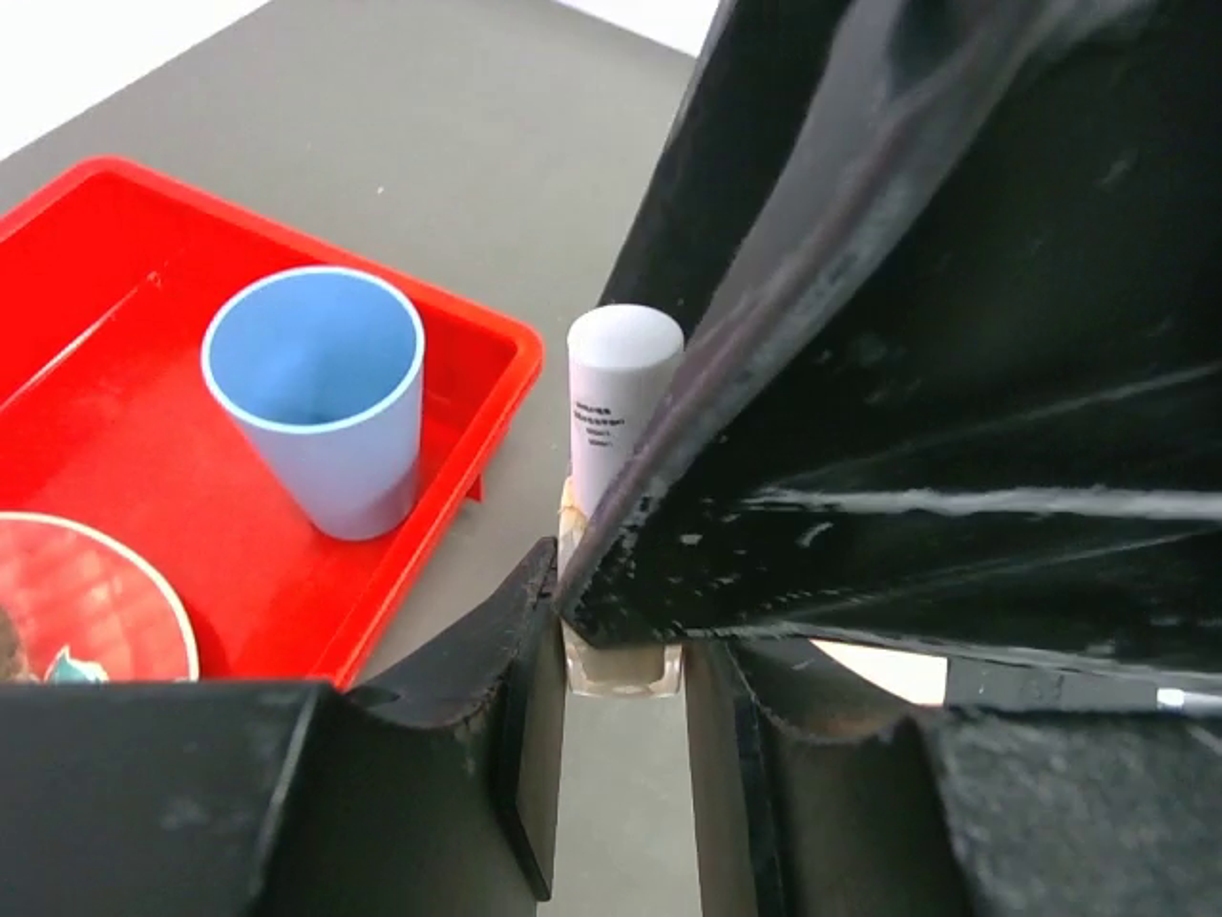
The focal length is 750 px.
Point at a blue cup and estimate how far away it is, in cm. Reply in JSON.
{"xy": [316, 352], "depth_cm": 36.1}
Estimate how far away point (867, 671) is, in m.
0.366
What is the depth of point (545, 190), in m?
0.573
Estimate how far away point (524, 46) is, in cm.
67.1
